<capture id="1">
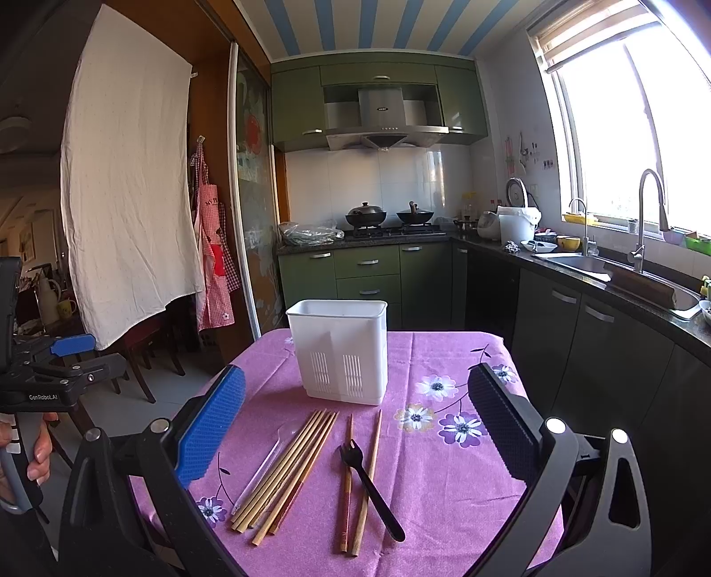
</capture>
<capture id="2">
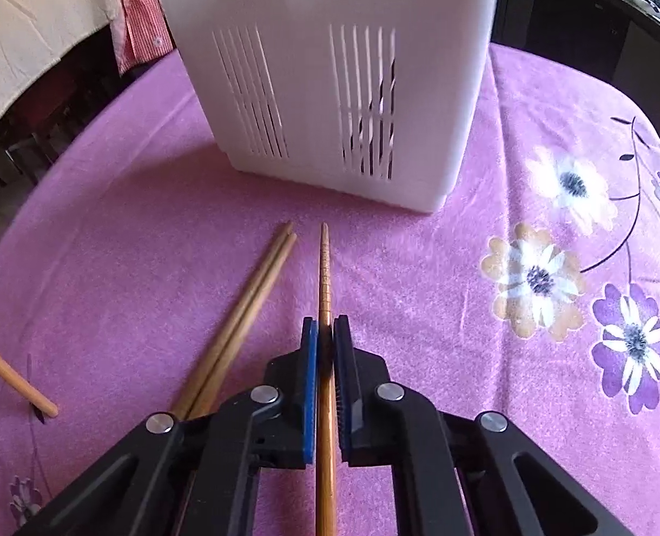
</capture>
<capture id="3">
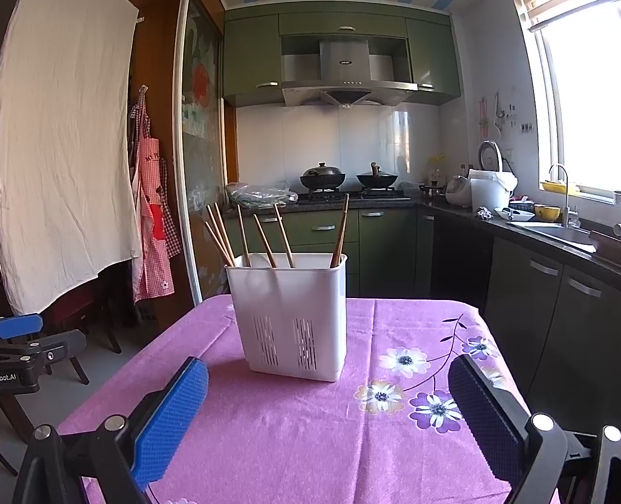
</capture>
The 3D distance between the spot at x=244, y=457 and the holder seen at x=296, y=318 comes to 17.1 centimetres.
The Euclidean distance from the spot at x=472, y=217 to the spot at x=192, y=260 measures 130.5 centimetres.
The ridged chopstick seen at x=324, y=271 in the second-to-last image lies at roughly 14.9 centimetres from the camera.
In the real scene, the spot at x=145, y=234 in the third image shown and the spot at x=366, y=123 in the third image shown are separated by 186.1 centimetres, point to point.
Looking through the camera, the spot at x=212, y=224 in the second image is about 17.6 centimetres away.
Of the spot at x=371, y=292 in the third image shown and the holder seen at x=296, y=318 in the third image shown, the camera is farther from the spot at x=371, y=292 in the third image shown.
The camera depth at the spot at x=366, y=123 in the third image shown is 225.4 centimetres.
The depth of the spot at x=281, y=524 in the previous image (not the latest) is 10.1 centimetres.
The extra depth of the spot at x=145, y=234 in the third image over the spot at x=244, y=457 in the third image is 99.2 centimetres.
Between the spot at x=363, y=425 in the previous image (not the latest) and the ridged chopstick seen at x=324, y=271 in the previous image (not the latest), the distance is 8.5 centimetres.
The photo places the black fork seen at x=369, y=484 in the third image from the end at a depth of 25.4 centimetres.
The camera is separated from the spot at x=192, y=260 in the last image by 135.2 centimetres.
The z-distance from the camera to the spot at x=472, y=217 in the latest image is 116.7 centimetres.
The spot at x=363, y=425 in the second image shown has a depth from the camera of 7.3 centimetres.
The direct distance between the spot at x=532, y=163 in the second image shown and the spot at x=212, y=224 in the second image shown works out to 20.1 centimetres.
